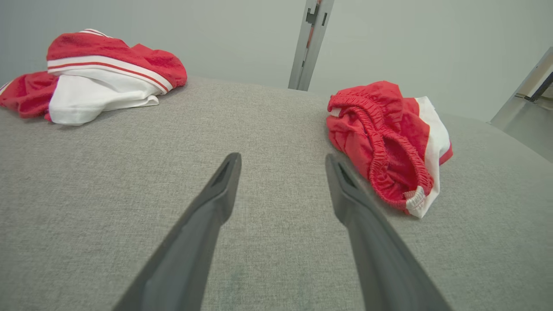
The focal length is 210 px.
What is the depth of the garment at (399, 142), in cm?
24.8
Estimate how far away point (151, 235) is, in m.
0.160
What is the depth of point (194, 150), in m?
0.233
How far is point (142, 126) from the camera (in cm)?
25.1
